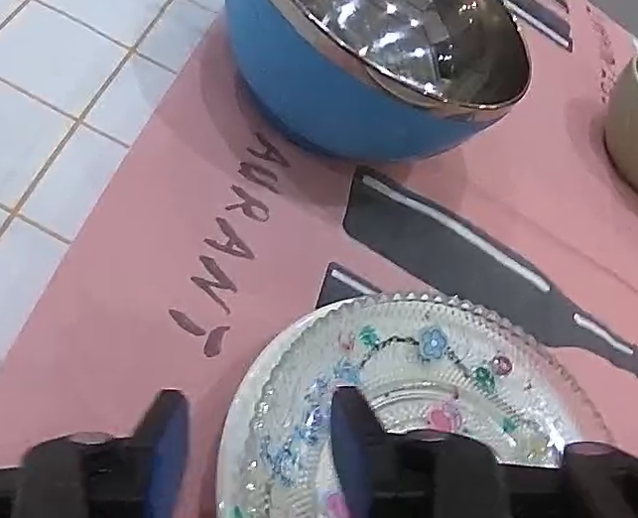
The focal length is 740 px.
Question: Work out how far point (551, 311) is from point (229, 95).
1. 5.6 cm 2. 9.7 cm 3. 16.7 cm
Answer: 3.

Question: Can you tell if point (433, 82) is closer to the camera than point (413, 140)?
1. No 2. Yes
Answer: 1.

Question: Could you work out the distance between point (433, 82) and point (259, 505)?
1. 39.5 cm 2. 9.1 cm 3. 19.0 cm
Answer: 3.

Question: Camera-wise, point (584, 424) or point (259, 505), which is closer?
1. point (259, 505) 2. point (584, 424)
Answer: 1.

